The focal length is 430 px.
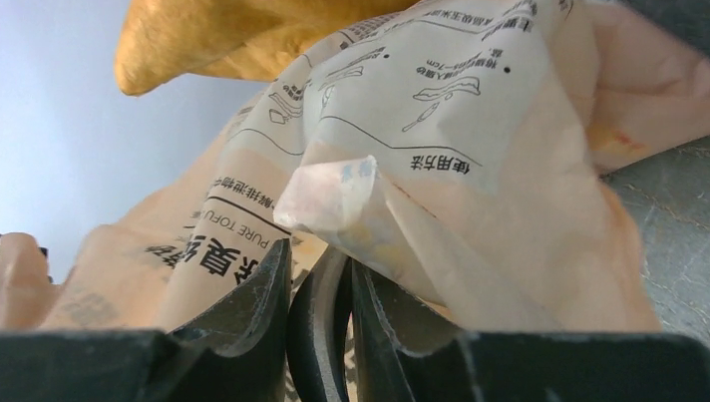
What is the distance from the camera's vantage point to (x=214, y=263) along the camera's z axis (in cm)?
14.9

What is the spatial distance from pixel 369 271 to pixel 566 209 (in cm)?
7.9

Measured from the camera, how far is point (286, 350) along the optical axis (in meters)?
0.12

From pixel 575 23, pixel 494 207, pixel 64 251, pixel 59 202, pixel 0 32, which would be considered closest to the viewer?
pixel 494 207

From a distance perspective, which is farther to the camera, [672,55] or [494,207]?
[672,55]

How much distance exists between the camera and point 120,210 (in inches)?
30.39

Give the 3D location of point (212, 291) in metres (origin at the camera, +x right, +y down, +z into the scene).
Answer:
(-0.049, 0.031, 0.144)

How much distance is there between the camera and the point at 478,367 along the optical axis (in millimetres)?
35

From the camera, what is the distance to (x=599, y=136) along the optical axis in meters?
0.19

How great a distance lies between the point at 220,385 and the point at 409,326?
0.04 metres

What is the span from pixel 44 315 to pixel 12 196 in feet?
2.31

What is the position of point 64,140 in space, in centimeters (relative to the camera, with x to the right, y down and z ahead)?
(-47.1, -9.9, 66.1)

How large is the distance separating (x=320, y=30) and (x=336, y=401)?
1.081 ft

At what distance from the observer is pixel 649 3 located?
0.19m

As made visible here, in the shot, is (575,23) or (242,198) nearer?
(242,198)

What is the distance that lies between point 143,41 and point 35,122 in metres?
0.42

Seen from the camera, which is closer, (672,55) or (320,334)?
(320,334)

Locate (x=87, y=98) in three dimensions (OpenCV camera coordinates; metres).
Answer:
(-0.418, -0.160, 0.639)

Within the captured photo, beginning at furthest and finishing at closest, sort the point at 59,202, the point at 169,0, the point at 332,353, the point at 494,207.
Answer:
the point at 59,202 > the point at 169,0 > the point at 494,207 > the point at 332,353

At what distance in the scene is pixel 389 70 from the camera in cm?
18.2

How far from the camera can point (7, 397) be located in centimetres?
2.9

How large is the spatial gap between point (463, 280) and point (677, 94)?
12.6 cm

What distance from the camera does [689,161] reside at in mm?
188
